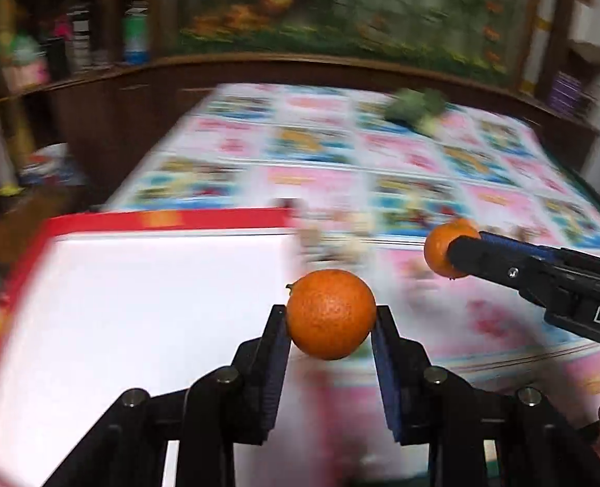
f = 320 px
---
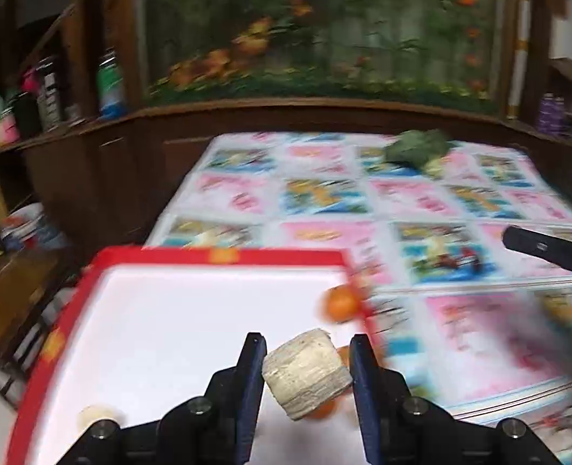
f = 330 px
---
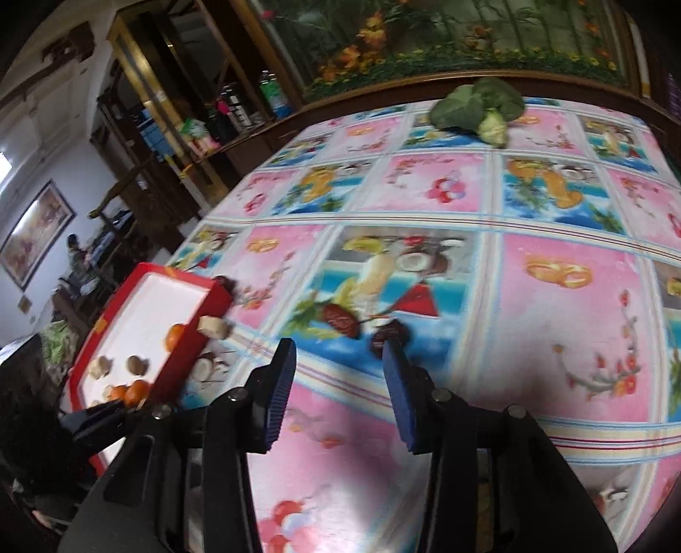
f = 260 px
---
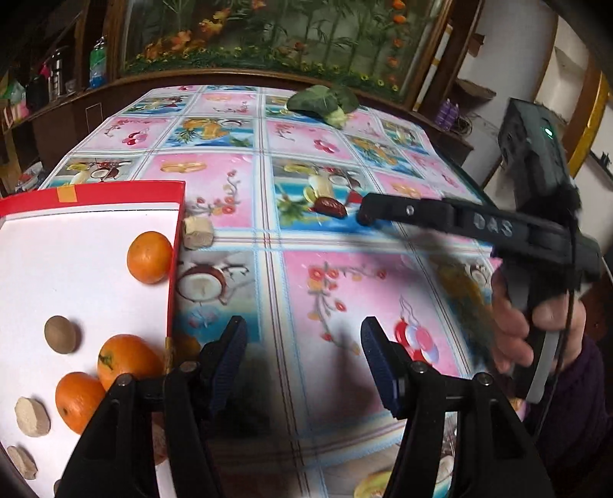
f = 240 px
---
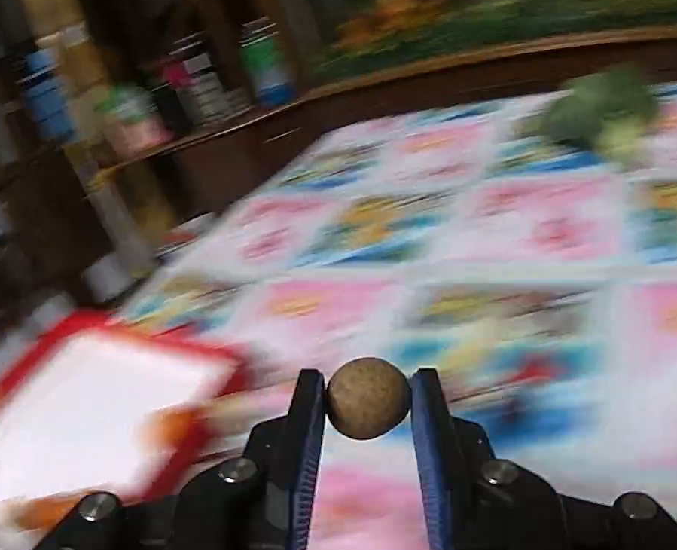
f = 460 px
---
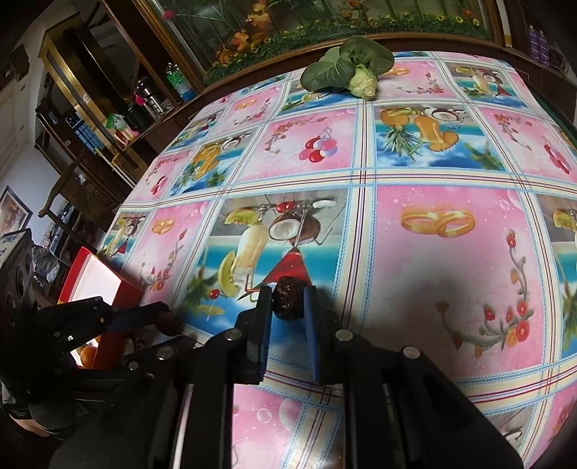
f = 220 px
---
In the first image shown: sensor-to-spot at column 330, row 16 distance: 115.3 centimeters.
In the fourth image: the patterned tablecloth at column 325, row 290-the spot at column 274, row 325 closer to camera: The spot at column 274, row 325.
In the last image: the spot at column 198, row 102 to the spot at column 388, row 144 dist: 140.2 centimeters.
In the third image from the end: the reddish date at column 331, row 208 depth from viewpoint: 21.3 centimeters.
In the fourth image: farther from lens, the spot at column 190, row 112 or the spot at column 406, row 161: The spot at column 406, row 161.
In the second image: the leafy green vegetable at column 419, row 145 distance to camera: 58.2 centimeters.
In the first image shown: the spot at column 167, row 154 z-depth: 42.1 centimeters.
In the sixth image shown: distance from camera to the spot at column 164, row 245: 22.6 centimeters.
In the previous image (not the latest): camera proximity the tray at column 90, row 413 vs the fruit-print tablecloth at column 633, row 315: The fruit-print tablecloth.
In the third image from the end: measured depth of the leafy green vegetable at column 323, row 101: 38.1 centimeters.
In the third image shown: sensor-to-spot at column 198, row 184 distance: 187.1 centimeters.
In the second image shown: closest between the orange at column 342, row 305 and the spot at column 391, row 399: The spot at column 391, row 399.
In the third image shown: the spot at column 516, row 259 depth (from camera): 15.1 centimeters.
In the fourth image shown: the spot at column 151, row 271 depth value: 11.5 centimeters.
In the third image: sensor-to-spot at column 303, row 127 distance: 128.6 centimeters.
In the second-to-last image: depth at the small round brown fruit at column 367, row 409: 11.4 centimeters.
